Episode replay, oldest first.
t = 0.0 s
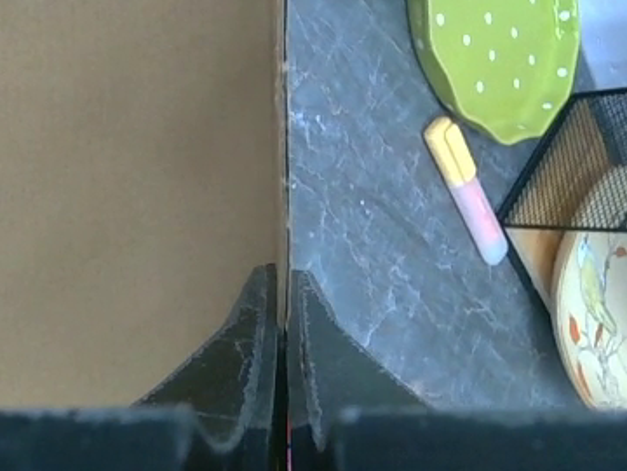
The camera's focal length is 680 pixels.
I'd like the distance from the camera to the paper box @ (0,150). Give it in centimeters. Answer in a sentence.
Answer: The depth is 18.4 centimetres.
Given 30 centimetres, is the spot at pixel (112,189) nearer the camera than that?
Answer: Yes
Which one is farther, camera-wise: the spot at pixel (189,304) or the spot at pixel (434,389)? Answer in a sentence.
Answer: The spot at pixel (434,389) sits farther back.
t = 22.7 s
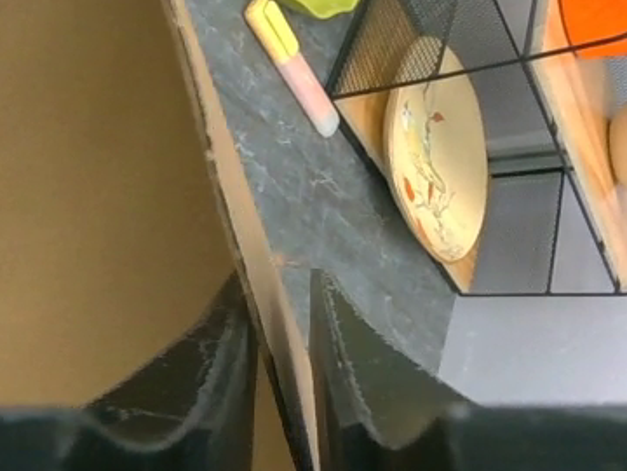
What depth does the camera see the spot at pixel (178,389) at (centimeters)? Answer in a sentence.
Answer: That's 8.4 centimetres.
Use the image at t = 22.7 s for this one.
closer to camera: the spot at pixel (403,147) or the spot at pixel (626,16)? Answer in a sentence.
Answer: The spot at pixel (626,16) is closer.
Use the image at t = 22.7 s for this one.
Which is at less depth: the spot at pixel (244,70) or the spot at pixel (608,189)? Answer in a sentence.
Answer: The spot at pixel (244,70) is closer to the camera.
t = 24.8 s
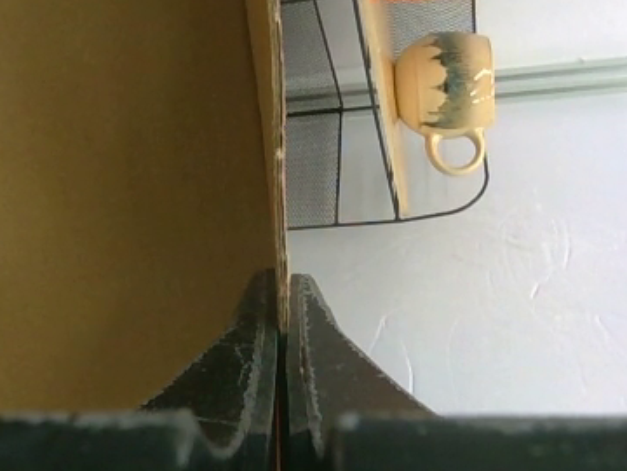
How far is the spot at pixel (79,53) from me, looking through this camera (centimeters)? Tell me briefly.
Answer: 14.9 centimetres.
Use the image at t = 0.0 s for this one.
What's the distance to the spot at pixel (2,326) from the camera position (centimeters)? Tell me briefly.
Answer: 18.7 centimetres.
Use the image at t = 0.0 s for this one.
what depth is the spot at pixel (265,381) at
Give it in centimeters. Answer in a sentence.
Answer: The depth is 8.7 centimetres.
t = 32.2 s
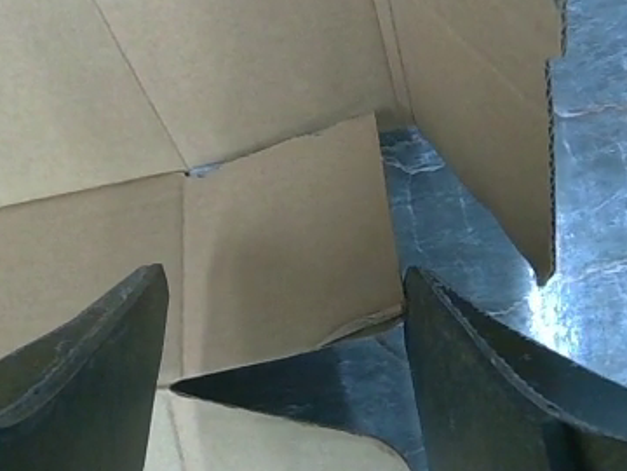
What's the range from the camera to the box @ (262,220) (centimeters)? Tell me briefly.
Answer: 17.8 centimetres.
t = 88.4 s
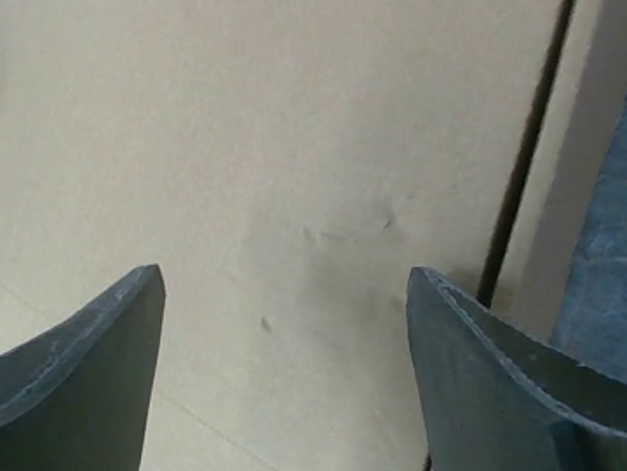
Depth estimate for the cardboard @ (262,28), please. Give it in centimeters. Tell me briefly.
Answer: Depth: 18.1 centimetres.
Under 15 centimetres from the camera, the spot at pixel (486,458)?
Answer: Yes
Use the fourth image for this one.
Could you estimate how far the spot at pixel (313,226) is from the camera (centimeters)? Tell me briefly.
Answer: Somewhere near 17.2 centimetres.
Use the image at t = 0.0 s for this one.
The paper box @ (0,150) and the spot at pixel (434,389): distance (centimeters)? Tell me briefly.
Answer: ~35.7 centimetres
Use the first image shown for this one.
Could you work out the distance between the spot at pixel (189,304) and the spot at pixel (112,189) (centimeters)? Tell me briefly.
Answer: Roughly 3.6 centimetres.
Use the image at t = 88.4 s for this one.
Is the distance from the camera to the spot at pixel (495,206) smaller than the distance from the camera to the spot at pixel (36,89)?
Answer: Yes
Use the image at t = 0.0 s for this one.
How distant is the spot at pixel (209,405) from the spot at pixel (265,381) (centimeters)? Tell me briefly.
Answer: About 1.1 centimetres apart.
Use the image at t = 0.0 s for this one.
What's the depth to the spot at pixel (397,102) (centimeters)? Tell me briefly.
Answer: About 43.1 centimetres.
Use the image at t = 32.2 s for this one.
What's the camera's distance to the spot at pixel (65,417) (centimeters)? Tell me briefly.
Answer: 8.4 centimetres from the camera.
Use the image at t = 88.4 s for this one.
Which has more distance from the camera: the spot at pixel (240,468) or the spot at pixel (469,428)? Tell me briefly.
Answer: The spot at pixel (240,468), I'd say.
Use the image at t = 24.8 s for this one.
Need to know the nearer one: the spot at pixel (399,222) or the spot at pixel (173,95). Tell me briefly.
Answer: the spot at pixel (173,95)
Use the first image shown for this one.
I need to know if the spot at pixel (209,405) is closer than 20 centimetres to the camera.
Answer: Yes
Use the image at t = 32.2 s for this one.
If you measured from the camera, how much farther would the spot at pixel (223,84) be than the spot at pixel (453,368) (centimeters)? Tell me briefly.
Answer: 6.1 centimetres.
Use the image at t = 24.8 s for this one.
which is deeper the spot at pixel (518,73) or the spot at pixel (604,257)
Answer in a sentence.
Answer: The spot at pixel (518,73) is farther.
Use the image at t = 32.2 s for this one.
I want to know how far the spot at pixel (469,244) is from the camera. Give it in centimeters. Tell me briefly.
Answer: 17.6 centimetres.
